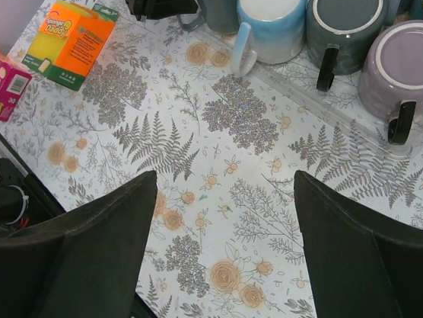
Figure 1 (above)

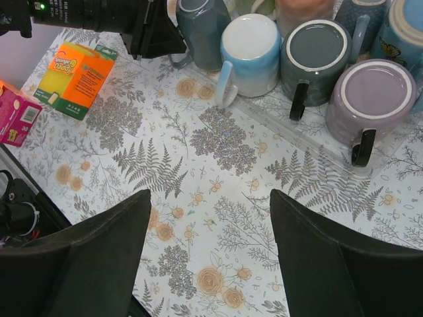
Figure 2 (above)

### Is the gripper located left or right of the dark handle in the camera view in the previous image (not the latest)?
Left

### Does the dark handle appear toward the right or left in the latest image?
Right

